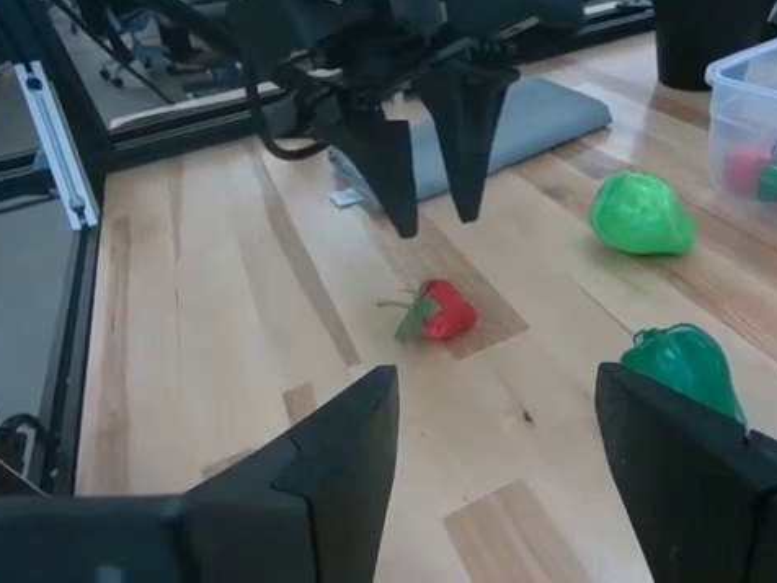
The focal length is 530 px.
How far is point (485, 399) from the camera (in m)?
0.257
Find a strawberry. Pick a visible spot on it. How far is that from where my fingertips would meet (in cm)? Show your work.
Where the fingertips would meet: at (501, 382), depth ≈ 10.9 cm
Strawberry: at (441, 314), depth ≈ 27.4 cm
Ahead = object depth - fingertip depth = 27.4 - 10.9 = 16.5 cm
Right of the fingertips ≈ -1.5 cm
Down from the fingertips ≈ -0.7 cm
Total distance = √(ahead² + right² + down²) = √(16.5² + (-1.5)² + (-0.7)²) = 16.6 cm
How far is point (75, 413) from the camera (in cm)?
27.5
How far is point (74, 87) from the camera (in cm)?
47.7
